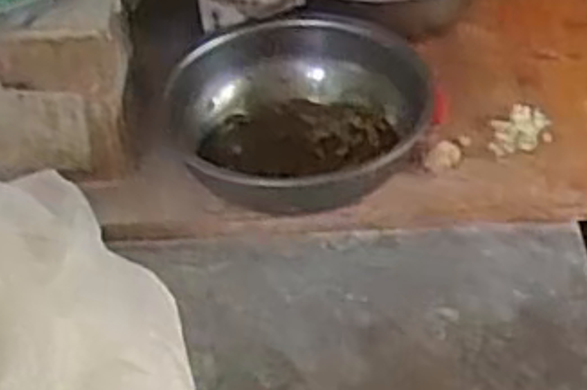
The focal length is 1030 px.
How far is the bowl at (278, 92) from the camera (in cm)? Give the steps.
Endpoints: (165, 106), (435, 106)
Real size ≈ 22.3 cm
Size in pixels = 435 − 165 = 270 px
Distance from the camera = focal length × real size ÷ size in pixels = 1030 × 22.3 ÷ 270 = 85.1 cm
